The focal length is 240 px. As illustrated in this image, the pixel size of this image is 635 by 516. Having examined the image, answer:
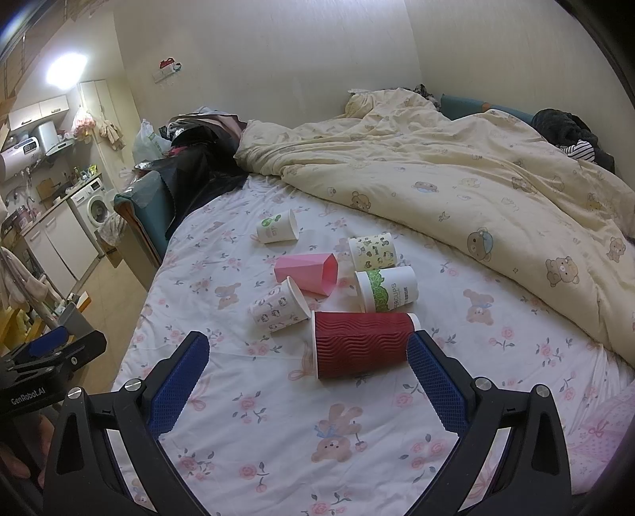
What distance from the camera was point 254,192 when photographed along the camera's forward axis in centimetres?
81.6

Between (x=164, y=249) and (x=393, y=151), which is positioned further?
(x=393, y=151)

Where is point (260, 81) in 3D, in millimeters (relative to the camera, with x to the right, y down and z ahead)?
(-296, -1144, 1208)

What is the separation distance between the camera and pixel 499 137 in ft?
1.637

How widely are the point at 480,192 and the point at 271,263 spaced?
46.3 centimetres

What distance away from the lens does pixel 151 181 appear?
58.5 cm

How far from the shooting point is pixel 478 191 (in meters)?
0.402

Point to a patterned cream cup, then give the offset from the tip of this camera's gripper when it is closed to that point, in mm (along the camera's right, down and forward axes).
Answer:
(373, 248), offset (102, -60, 243)

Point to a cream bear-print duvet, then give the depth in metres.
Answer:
(476,191), 0.404 metres

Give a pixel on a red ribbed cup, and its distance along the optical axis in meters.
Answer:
(361, 343), 0.251 meters

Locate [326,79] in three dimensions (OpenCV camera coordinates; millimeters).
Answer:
(117, -1172, 1228)

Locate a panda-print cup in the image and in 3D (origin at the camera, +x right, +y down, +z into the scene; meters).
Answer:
[278, 312], at (-0.040, 0.066, 0.329)

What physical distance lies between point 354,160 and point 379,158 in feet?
0.276

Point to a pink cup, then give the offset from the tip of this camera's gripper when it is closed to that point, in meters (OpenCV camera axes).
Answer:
(308, 274), offset (0.000, -0.020, 0.252)

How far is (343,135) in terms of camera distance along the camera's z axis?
2.714 feet

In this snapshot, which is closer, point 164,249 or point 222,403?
point 222,403

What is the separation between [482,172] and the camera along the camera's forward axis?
17.97 inches

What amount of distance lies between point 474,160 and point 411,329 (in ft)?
1.698

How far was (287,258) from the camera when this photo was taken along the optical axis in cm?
41.3

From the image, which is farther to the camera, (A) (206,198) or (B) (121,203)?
(A) (206,198)

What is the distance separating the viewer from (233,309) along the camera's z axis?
16.07 inches

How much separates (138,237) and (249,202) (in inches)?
14.25

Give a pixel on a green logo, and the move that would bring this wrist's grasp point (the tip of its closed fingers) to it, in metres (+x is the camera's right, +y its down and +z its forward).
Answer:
(268, 223), offset (-0.086, -0.123, 0.387)
